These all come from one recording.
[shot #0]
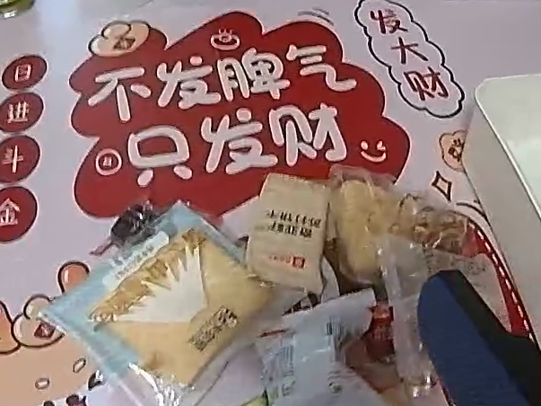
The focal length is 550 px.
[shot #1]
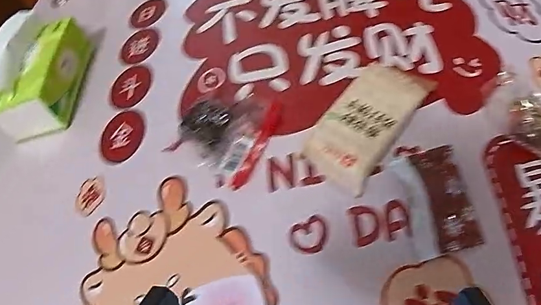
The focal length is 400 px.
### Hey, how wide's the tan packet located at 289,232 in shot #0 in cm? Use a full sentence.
From the image, the width of the tan packet located at 289,232 in shot #0 is estimated at 6.1 cm.

